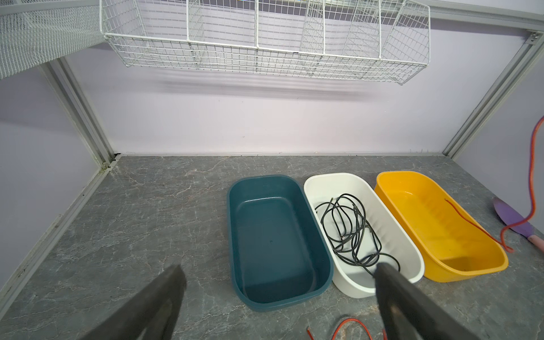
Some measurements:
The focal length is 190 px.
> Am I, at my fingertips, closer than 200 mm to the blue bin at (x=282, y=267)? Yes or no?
no
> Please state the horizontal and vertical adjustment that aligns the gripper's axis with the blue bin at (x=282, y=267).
right 16 mm, down 231 mm
